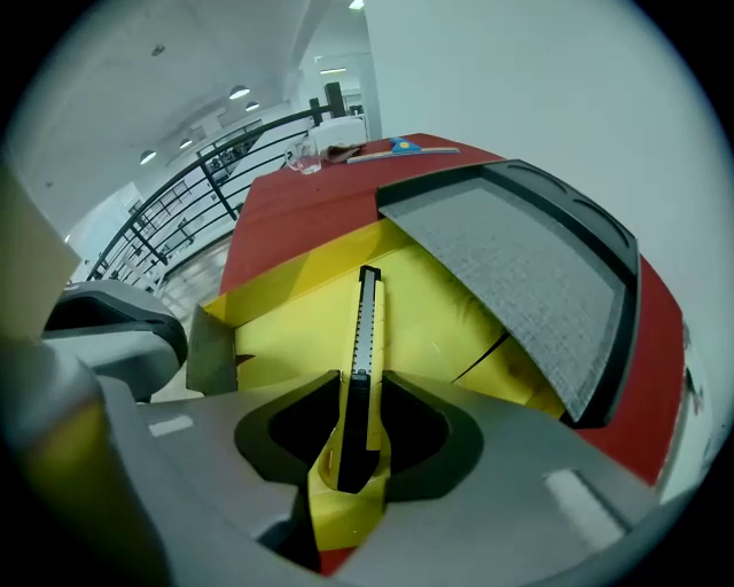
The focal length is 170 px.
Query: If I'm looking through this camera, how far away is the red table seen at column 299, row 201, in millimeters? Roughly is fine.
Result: 339 millimetres
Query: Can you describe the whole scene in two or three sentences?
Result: A gripper with grey and black jaws reaches over a red table, with a yellow box-like container and a grey tray with a dark rim in front of it. A clear glass mug, a brownish cloth and a blue and yellow item sit toward the far end of the table. Behind it are a dark railing, a pale wall and a ceiling with round lamps.
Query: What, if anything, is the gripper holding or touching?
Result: The gripper is holding a long, narrow yellow and black object with a grey strip along it.
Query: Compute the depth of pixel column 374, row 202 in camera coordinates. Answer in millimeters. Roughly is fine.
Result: 285 millimetres
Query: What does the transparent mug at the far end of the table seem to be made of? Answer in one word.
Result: Glass
